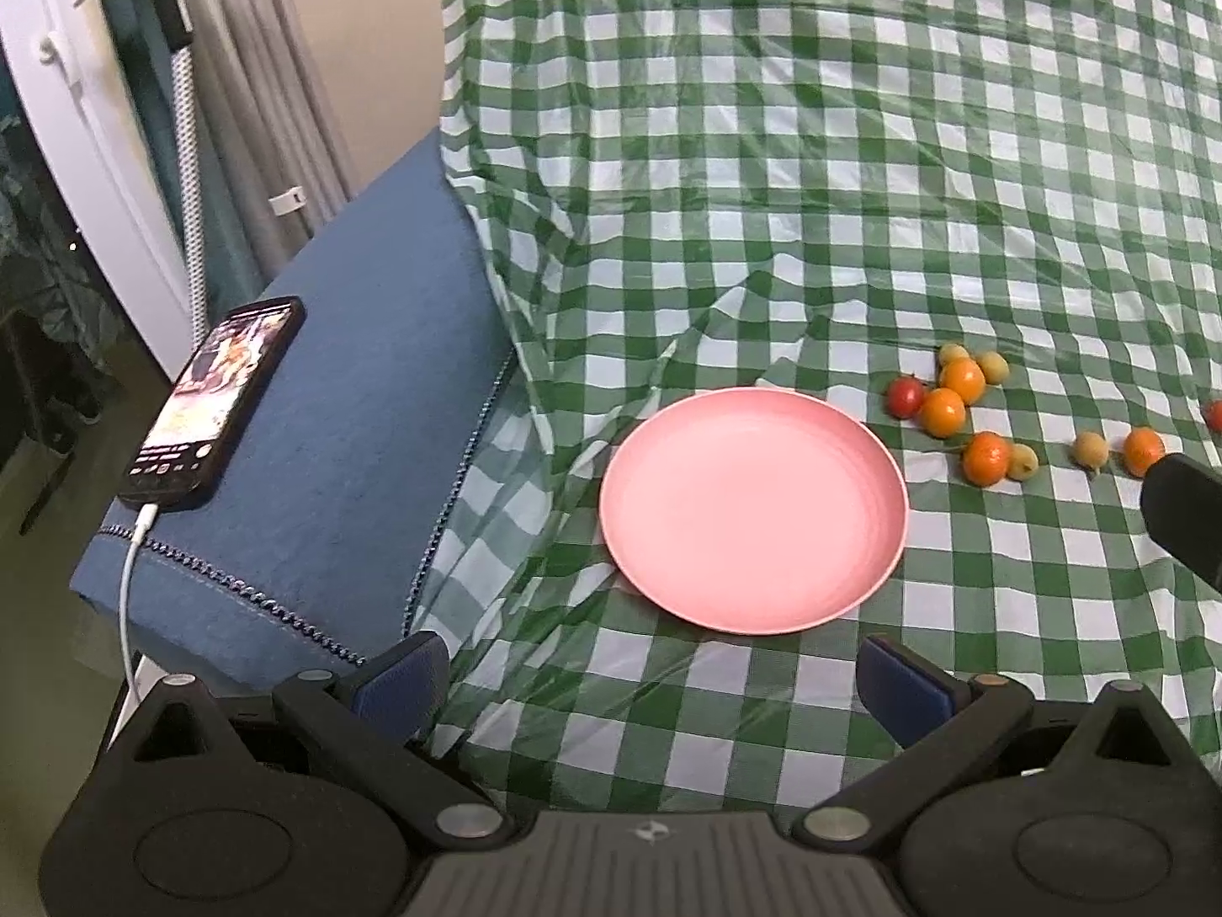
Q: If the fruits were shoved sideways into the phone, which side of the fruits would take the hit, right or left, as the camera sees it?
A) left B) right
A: A) left
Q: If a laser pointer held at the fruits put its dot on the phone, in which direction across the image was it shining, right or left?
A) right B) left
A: B) left
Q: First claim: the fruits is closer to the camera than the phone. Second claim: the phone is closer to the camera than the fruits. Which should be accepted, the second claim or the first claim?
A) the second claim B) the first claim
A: A) the second claim
